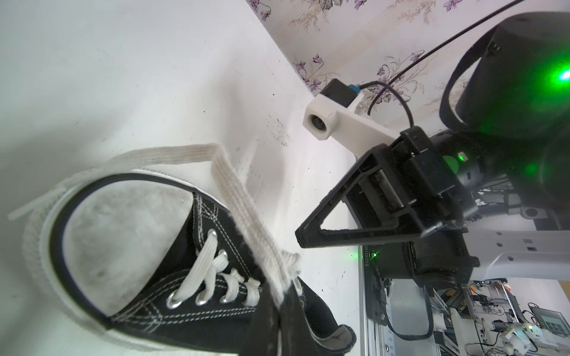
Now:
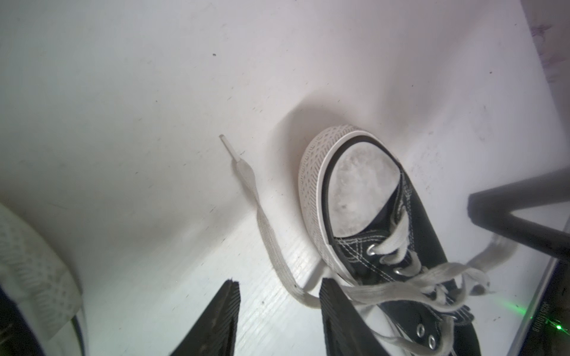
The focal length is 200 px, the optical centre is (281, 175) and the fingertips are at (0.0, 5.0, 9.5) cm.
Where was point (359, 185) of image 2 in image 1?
[121, 236]
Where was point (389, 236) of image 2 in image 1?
[188, 274]
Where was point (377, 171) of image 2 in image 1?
[150, 208]
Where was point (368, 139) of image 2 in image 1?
[124, 176]
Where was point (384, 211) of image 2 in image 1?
[180, 248]
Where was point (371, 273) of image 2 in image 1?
[192, 324]
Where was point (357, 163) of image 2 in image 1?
[108, 210]
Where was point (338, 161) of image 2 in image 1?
[70, 220]
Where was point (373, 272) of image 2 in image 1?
[194, 320]
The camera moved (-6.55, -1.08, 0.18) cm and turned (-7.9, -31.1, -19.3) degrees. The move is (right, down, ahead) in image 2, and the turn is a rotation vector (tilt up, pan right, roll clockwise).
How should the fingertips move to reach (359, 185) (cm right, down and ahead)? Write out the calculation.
Same point in image 1: (121, 236)
Lens distortion: small
Without the rotation = (121, 236) rotated by (7.9, 31.1, 19.3) degrees = (250, 170)
Parallax in x = 250 - 359 = -109 px
Pixels from centre = 250 - 281 = -31 px
Depth = (focal length * move right - pixels from centre * move ahead) / parallax = (200 * (-6.55) - (-31) * 0.18) / (-109) = (-1310 - (-5.58)) / (-109) = -1304.42 / (-109) = 12.0 cm
Right of the camera = (x - centre x) * depth / focal length = (359 - 281) * 12.0 / 200 = 4.7 cm
Down from the camera = (y - centre y) * depth / focal length = (185 - 175) * 12.0 / 200 = 0.6 cm
From the fingertips = (right, down, depth) - fingertips = (4.7, 0.6, 12.0) - (0.0, 5.0, 9.5) = (4.7, -4.4, 2.5) cm
If I closed now, would that point be between the fingertips? no
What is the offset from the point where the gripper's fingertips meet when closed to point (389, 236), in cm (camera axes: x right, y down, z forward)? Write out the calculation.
Same point in image 1: (188, 274)
Lens distortion: small
Without the rotation = (188, 274) rotated by (7.9, 31.1, 19.3) degrees = (284, 219)
Parallax in x = 284 - 389 = -105 px
Pixels from centre = 284 - 281 = 3 px
Depth = (focal length * move right - pixels from centre * move ahead) / parallax = (200 * (-6.55) - 3 * 0.18) / (-105) = (-1310 - 0.54) / (-105) = -1310.54 / (-105) = 12.5 cm
Right of the camera: about 6.8 cm
Down from the camera: about 3.6 cm
From the fingertips = (right, down, depth) - fingertips = (6.8, 3.6, 12.5) - (0.0, 5.0, 9.5) = (6.8, -1.4, 3.0) cm
If I closed now, would that point be between the fingertips? no
